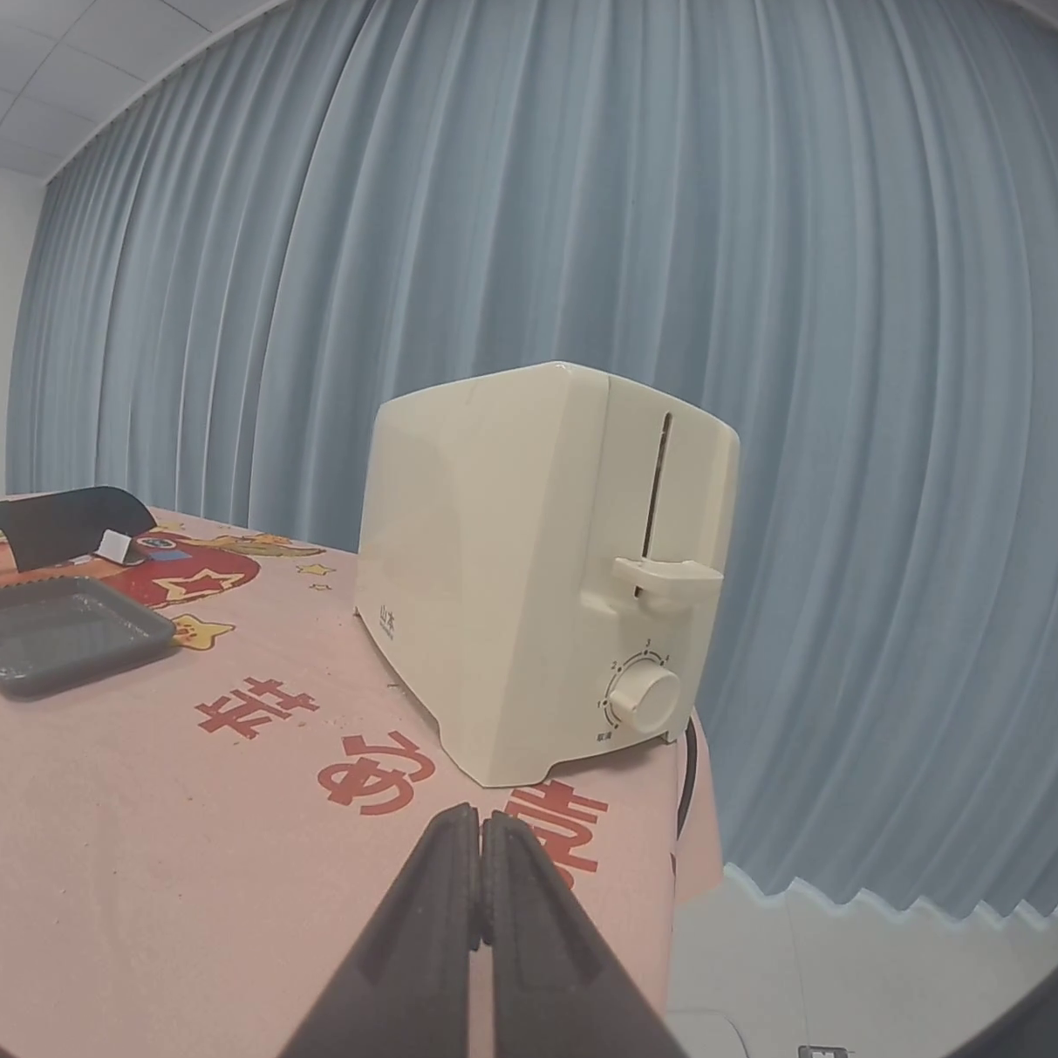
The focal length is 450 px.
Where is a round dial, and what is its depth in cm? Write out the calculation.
Position in the image: (645, 692)
Edges: (628, 728), (659, 665)
Apparent size = √((659 - 628)² + (728 - 665)²) = 70 px
Physical size ≈ 2.7 cm
Depth = focal length × physical size / apparent size = 450 × 2.7 / 70 = 17.4 cm
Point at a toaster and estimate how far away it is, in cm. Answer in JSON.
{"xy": [546, 510], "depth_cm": 14.4}
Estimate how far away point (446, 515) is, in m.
0.185
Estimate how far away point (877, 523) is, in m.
0.690
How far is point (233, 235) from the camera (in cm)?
114.4
